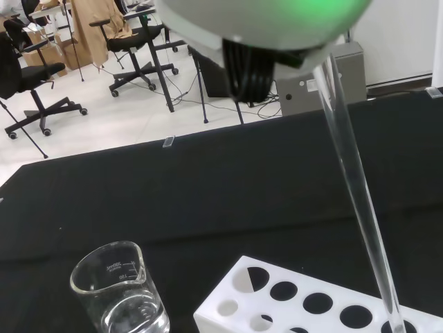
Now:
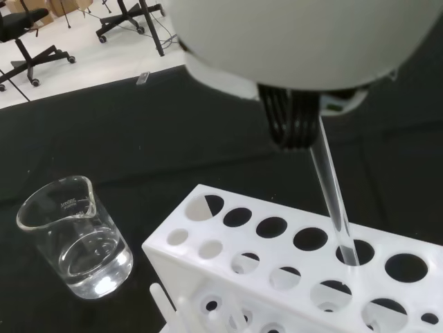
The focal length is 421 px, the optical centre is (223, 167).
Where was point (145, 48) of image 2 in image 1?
[155, 104]
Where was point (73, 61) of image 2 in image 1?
[84, 113]
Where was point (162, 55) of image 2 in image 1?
[172, 111]
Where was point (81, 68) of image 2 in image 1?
[92, 120]
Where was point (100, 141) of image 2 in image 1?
[129, 202]
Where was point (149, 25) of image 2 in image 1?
[162, 83]
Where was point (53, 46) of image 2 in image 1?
[66, 98]
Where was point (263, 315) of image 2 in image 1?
out of view
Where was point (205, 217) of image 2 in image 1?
[249, 289]
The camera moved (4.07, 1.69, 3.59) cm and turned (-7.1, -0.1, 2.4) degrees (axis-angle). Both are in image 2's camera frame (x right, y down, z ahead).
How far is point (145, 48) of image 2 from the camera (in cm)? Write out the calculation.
In image 1: (155, 104)
Lens distortion: small
Without the rotation = (155, 104) rotated by (7.1, 0.1, -2.4) degrees = (150, 52)
Parallax in x = 150 - 145 = 5 px, too small to triangulate
Depth ≈ 334.0 cm
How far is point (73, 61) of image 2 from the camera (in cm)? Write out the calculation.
In image 1: (84, 113)
Lens distortion: small
Without the rotation = (84, 113) rotated by (7.1, 0.1, -2.4) degrees = (78, 65)
Parallax in x = 78 - 73 = 5 px, too small to triangulate
Depth ≈ 355.3 cm
